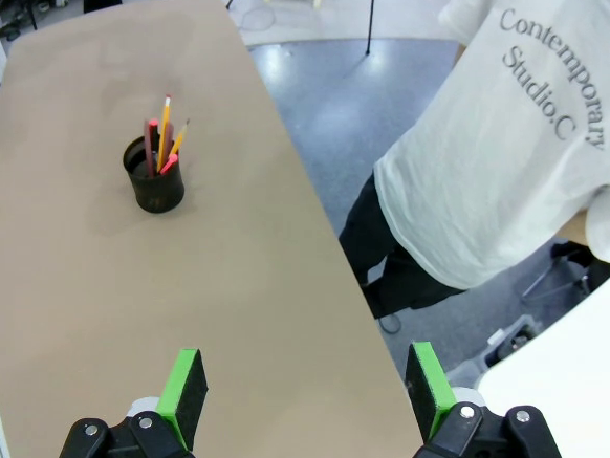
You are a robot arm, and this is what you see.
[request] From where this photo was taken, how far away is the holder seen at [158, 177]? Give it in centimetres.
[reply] 50.6 centimetres
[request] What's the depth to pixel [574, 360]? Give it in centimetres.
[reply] 58.8 centimetres
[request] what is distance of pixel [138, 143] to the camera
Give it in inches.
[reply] 20.5 inches
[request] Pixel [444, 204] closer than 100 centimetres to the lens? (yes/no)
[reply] yes
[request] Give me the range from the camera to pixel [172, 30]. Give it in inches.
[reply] 31.3 inches
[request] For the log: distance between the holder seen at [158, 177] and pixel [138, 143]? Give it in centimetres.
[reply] 7.2 centimetres
